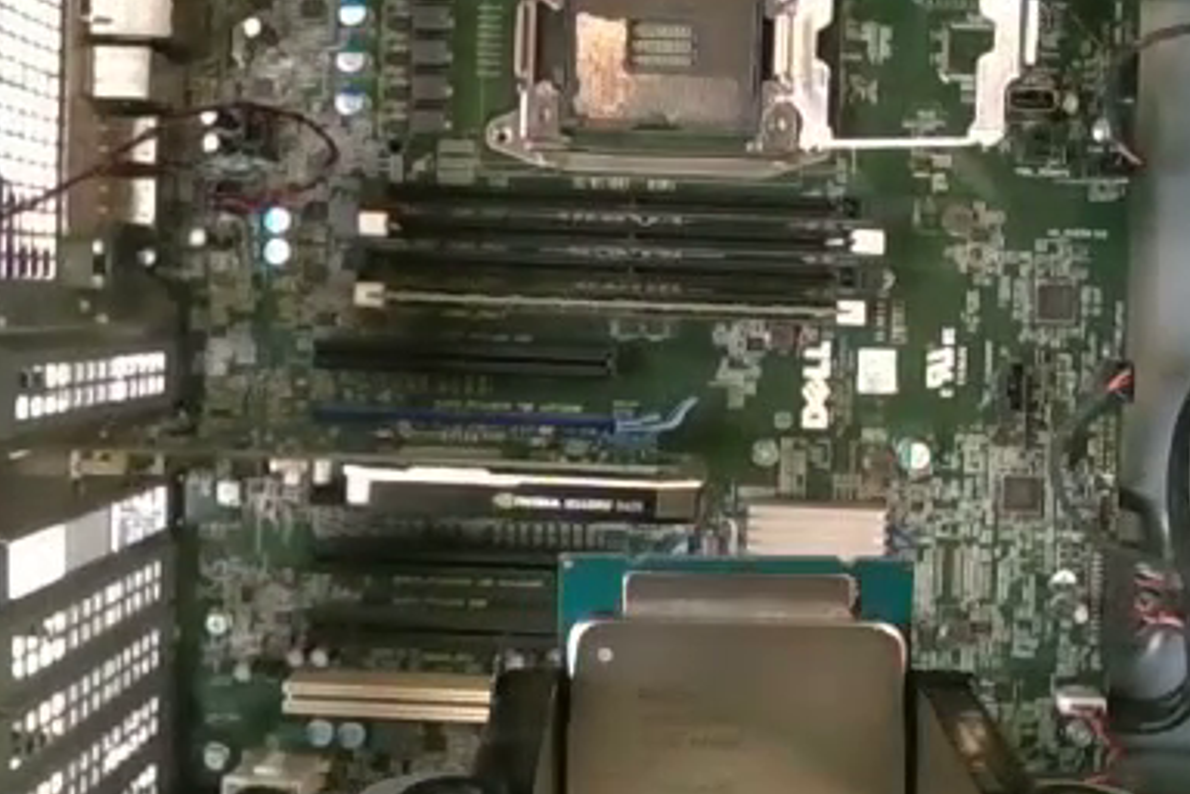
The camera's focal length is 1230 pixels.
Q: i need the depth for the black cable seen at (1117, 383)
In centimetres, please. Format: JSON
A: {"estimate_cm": 35.5}
